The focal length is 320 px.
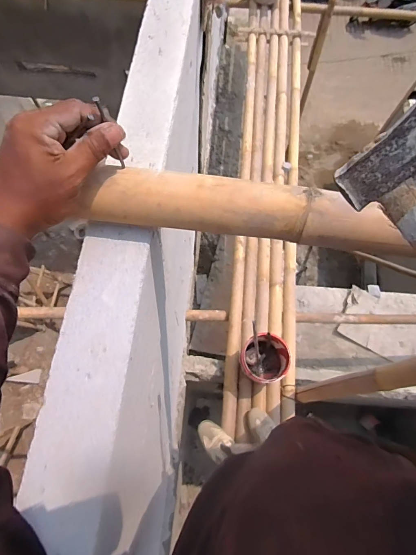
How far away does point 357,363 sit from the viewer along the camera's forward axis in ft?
6.642

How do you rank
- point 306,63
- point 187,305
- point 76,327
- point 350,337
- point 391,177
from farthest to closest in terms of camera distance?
1. point 306,63
2. point 350,337
3. point 187,305
4. point 76,327
5. point 391,177

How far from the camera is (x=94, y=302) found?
0.343 meters

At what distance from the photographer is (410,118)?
189 mm

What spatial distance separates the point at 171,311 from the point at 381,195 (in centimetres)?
134.6

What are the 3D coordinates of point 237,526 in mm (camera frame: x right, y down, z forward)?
(23, 192, 251)

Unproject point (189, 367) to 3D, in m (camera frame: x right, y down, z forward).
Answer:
(-0.085, 0.414, 1.489)

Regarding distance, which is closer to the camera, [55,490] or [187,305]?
[55,490]

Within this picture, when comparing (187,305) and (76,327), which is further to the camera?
(187,305)

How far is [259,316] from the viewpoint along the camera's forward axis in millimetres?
1484

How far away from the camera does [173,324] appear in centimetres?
147.8

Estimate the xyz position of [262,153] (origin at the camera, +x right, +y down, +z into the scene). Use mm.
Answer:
(295, -667, 1745)

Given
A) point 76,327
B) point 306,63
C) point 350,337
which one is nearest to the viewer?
point 76,327

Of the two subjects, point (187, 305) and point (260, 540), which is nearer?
point (260, 540)

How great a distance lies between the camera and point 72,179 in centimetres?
28.2

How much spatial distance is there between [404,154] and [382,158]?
12 mm

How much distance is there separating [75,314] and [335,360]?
1.985 meters

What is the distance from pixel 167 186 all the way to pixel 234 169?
224.3cm

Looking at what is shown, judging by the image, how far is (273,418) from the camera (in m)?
1.325

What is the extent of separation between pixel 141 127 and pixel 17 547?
0.437 meters

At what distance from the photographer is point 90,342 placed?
32.7 cm

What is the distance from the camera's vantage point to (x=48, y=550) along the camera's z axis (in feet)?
0.868

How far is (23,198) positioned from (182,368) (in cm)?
131.7
